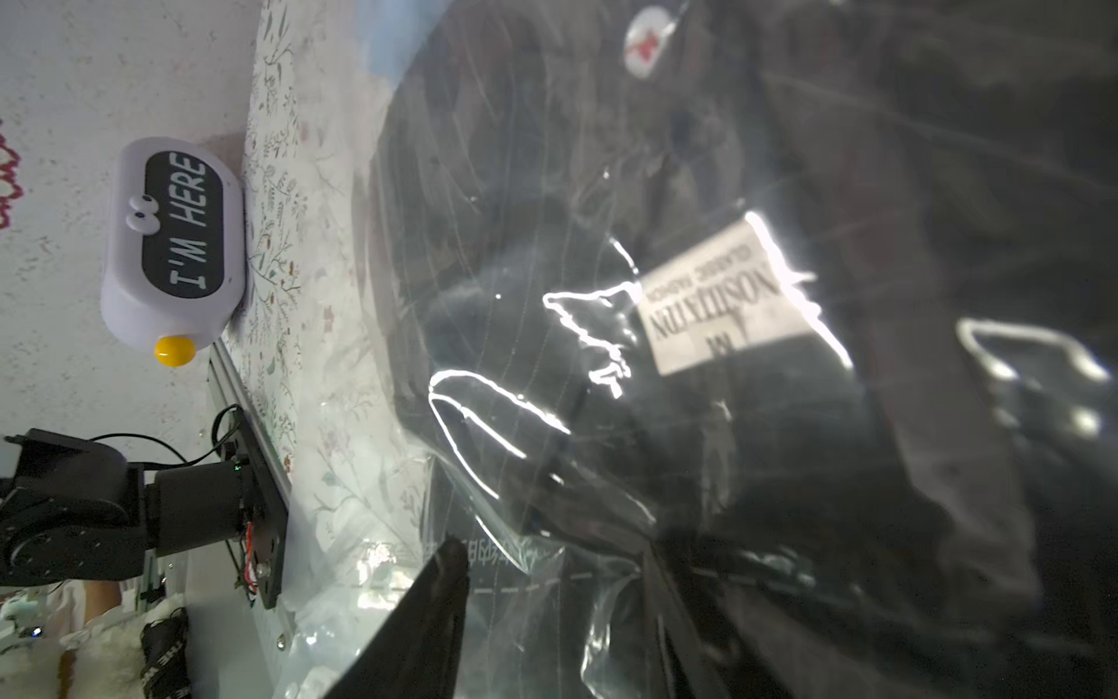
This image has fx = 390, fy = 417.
Lengthwise, the white timer comes in at around 222 mm.
